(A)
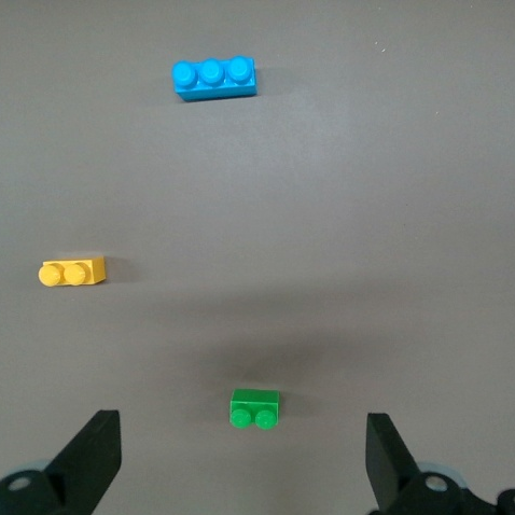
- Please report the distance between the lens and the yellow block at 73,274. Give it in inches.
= 19.9
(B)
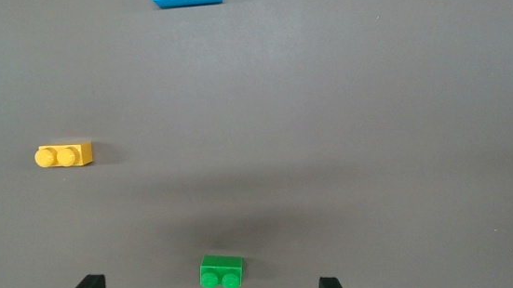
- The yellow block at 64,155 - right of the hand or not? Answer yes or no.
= No
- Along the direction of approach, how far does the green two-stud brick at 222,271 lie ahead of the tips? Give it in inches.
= 14.2
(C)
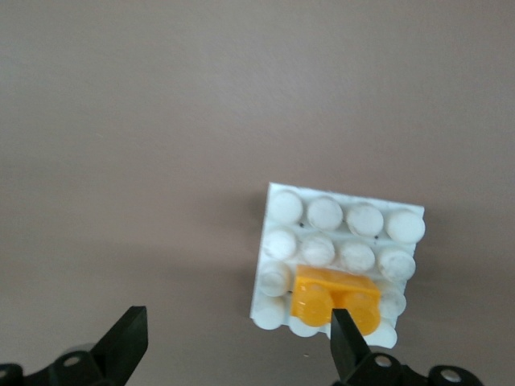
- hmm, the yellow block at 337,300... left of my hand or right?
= right
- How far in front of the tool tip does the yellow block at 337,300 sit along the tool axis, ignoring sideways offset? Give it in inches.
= 2.4
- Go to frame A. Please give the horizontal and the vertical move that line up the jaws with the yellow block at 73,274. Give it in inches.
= 9.1 to the left; 0.7 up
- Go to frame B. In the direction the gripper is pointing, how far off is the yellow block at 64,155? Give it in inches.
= 13.6
